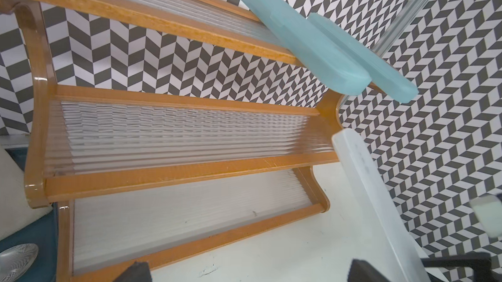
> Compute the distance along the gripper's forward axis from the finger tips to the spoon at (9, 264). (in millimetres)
The spoon at (9, 264): 94 millimetres.
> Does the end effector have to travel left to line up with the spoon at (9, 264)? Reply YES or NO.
YES
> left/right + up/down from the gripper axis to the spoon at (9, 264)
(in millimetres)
The gripper should go 260 millimetres to the left and 131 millimetres down.
